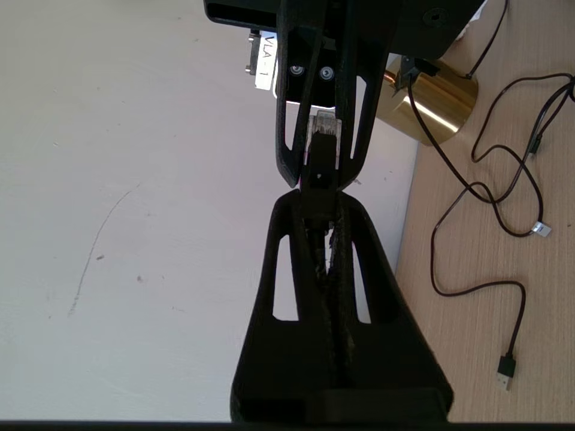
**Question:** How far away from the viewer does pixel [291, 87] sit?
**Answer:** 5.7 inches

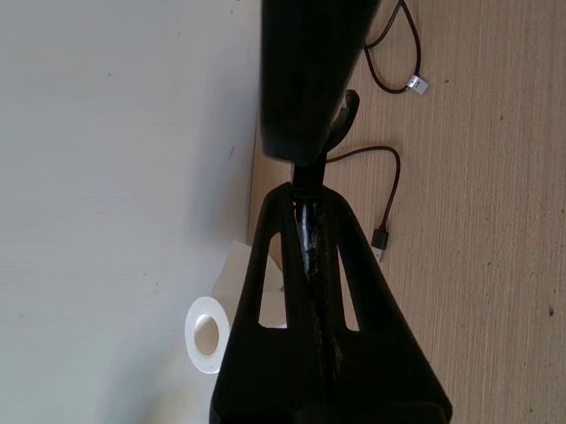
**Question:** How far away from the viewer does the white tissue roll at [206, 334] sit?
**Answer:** 16.3 inches

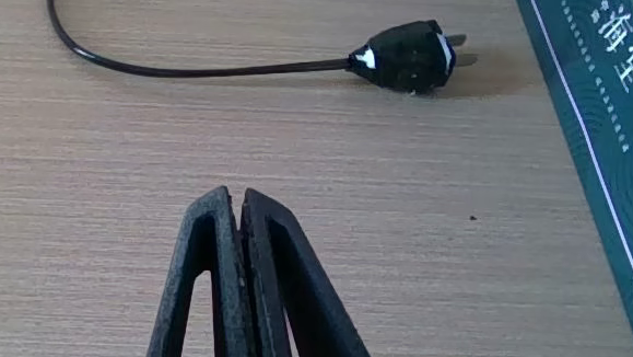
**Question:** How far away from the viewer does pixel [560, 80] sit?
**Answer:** 13.8 inches

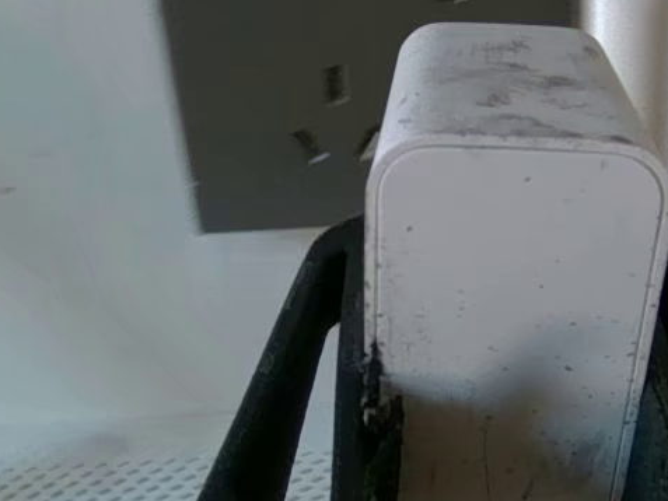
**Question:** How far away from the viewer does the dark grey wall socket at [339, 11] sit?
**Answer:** 7.9 inches

